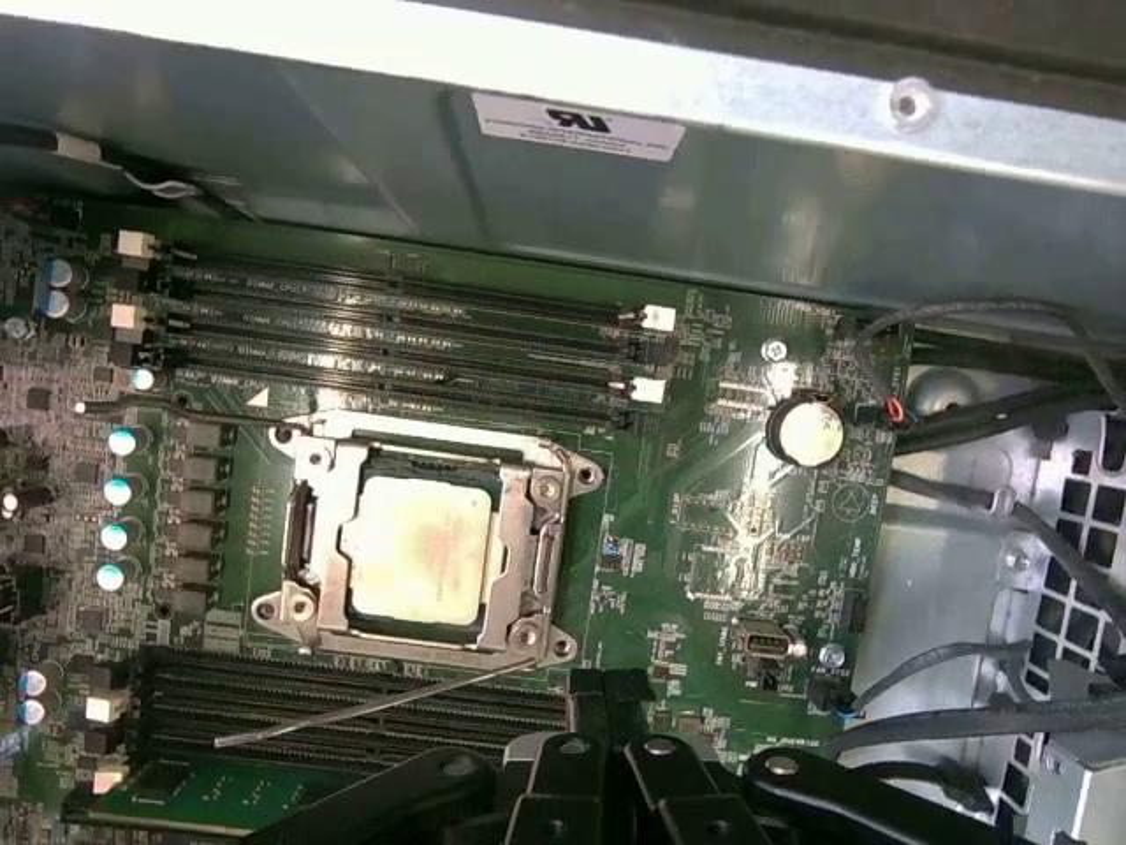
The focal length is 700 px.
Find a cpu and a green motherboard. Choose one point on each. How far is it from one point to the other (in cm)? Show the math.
Cpu: pixel (417, 550), depth ≈ 21.3 cm
Green motherboard: pixel (739, 529), depth ≈ 22.5 cm
Difference in the image plane ≈ 10.1 cm
Depth difference = 22.5 - 21.3 = 1.2 cm
Total distance = √(difference in the image plane² + depth difference²) = √(10.1² + 1.2²) = 10.2 cm
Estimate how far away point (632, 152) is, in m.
0.110
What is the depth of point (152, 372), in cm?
20.9
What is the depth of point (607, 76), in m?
0.065
